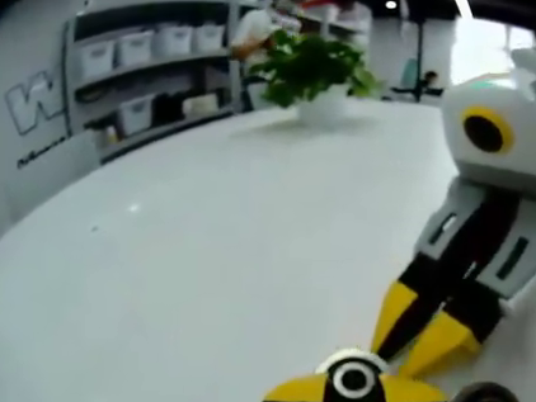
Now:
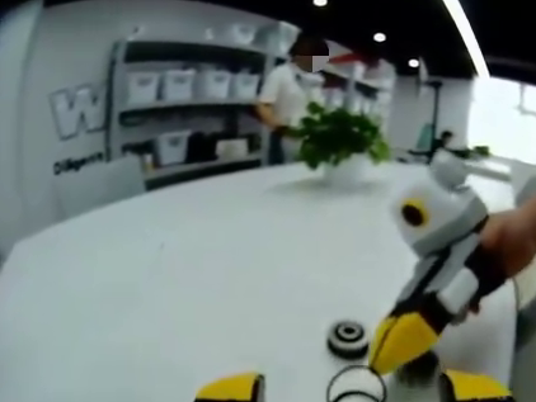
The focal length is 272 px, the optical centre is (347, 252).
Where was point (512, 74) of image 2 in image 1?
[497, 15]
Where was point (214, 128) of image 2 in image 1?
[179, 87]
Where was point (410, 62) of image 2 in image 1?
[388, 4]
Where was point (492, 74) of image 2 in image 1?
[475, 15]
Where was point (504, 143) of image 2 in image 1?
hidden
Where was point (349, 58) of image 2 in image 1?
[322, 2]
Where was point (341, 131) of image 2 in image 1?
[315, 60]
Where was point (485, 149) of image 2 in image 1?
hidden
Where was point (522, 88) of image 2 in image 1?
[508, 30]
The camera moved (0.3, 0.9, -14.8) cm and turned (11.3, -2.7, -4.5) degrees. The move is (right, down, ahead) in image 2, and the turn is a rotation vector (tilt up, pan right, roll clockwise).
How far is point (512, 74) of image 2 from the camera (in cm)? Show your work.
Match in image 1: (497, 15)
Lens distortion: too large to triangulate
Depth ≈ 345.5 cm
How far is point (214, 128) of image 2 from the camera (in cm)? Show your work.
Match in image 1: (179, 87)
Lens distortion: too large to triangulate
Depth ≈ 229.1 cm
